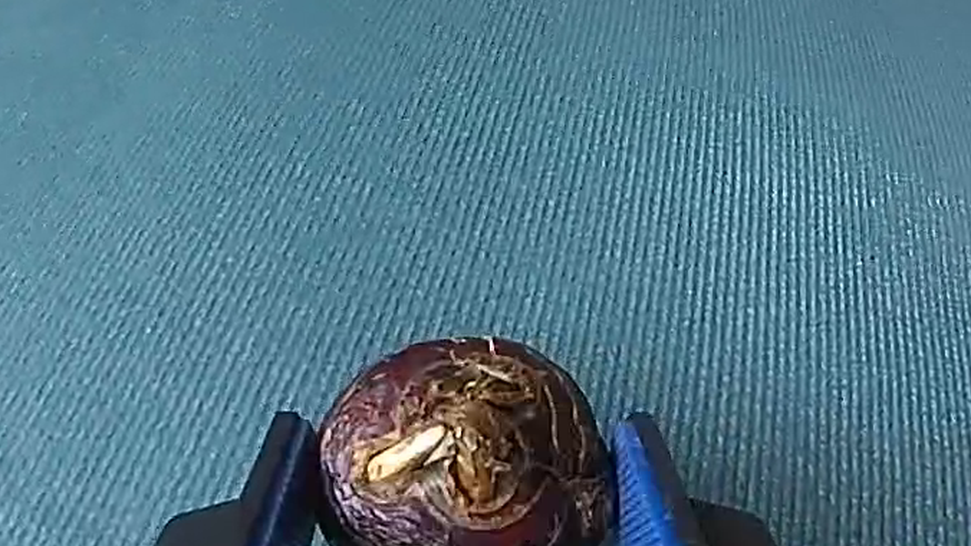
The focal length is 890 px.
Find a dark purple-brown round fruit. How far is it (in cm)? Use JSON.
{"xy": [463, 453], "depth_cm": 10.7}
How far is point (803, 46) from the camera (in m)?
0.246
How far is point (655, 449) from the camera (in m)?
0.110
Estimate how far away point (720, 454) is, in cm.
15.3
